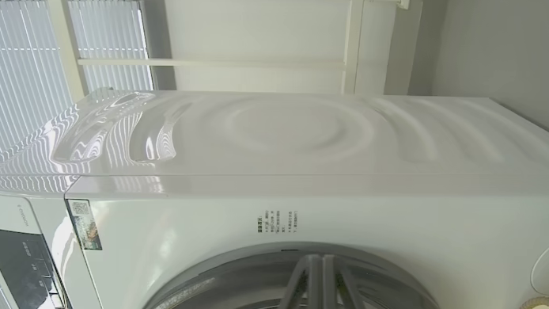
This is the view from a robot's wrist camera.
Could you estimate how far the point at (30,64) is from the camera?
[1] 895 mm
[2] 4302 mm
[3] 2549 mm
[4] 1510 mm
Answer:
[4]
The point at (56,185) is how far from the camera?
[1] 79 mm
[2] 454 mm
[3] 253 mm
[4] 141 mm
Answer:
[2]
Which has the larger depth value, the point at (206,125) or the point at (127,183)?
[1] the point at (206,125)
[2] the point at (127,183)
Answer:
[1]
What is the depth value of the point at (502,276)?
[1] 482 mm
[2] 273 mm
[3] 155 mm
Answer:
[1]
how far away is the point at (128,303) from the camera in this shot
[1] 487 mm
[2] 1279 mm
[3] 789 mm
[4] 301 mm
Answer:
[1]
Guess how far the point at (427,62) is from the lens.
[1] 1183 mm
[2] 2079 mm
Answer:
[1]
